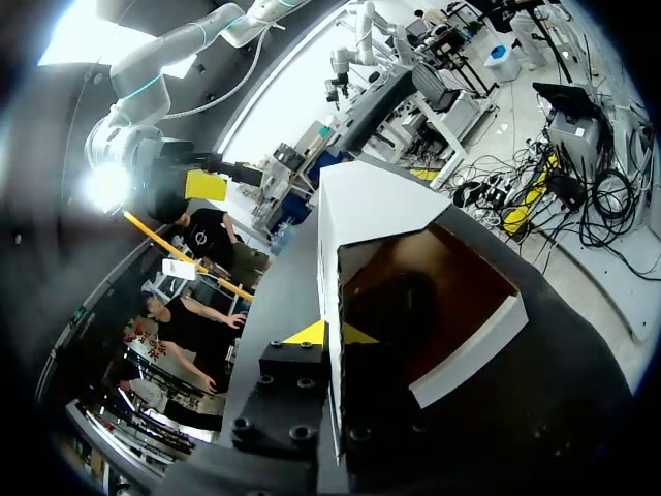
Input: Depth to the point at 364,117, please. In centimeters, please. Return JSON.
Output: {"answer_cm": 114}
Input: Report the depth value at the point at 430,262. In centimeters, please. Return JSON.
Output: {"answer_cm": 18}
Input: closer to camera: the point at 484,100 or the point at 254,89? Return JSON.
Output: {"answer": "point at 484,100"}
Input: Let me know whether the point at 500,149 is farther from the camera than 200 centimeters. Return JSON.
Output: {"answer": false}
Input: please estimate depth for the point at 430,183
In centimeters, please. Return JSON.
Output: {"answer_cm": 156}
Input: How much distance separates the camera from the point at 198,87, in centimeters? Return JSON.
Output: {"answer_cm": 262}
